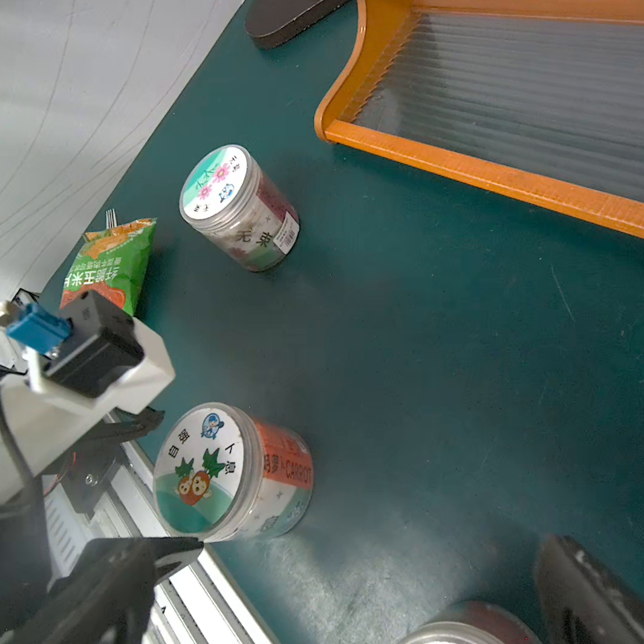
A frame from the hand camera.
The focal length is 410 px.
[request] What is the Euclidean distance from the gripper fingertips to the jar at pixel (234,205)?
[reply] 32.5 centimeters
